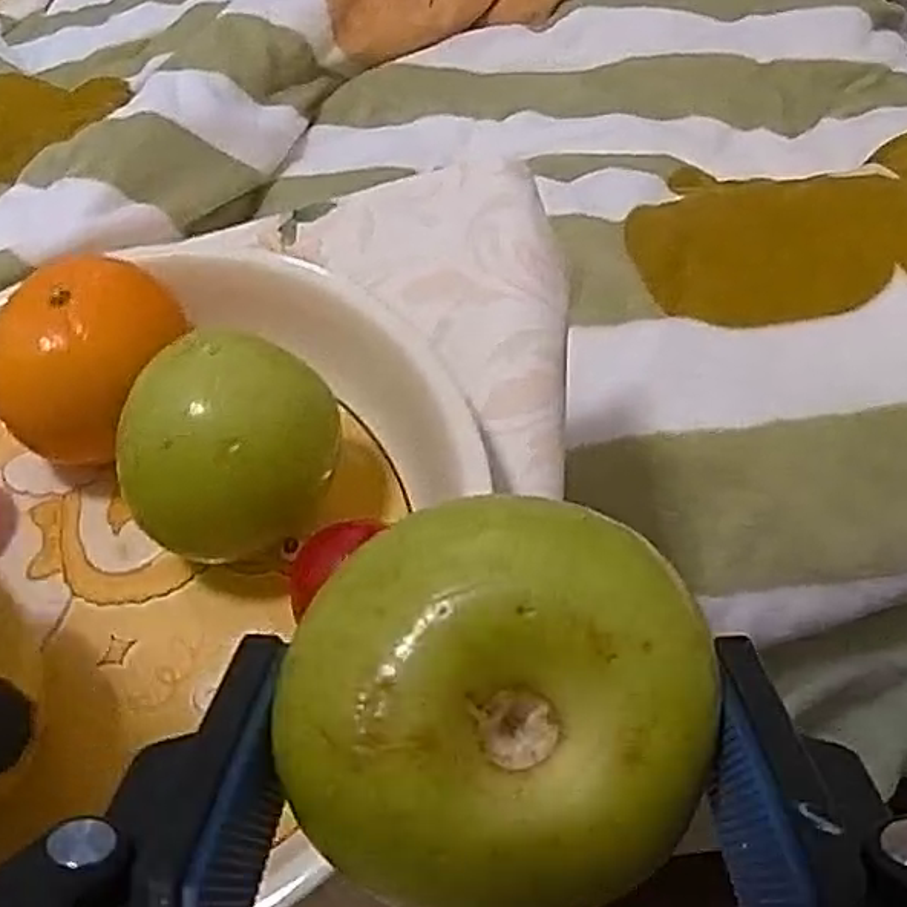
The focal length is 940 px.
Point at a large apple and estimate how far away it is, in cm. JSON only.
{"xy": [501, 688], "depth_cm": 9.2}
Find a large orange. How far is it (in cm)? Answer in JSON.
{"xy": [75, 336], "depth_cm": 22.2}
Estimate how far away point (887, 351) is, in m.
0.387
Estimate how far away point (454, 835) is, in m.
0.087
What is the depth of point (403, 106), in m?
0.691
